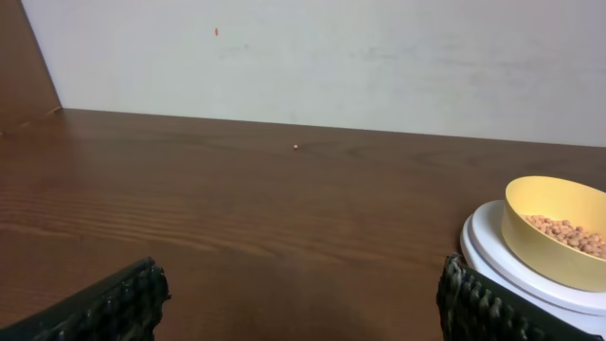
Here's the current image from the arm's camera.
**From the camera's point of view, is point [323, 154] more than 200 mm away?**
yes

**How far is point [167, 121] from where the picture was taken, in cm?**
I'd say 60.1 cm.

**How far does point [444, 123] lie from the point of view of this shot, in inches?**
I'd estimate 23.2 in.

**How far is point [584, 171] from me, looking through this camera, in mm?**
507 mm from the camera.

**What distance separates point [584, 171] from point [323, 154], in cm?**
Straight line: 43.7 cm.

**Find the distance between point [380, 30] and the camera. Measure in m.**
Looks like 0.515 m.

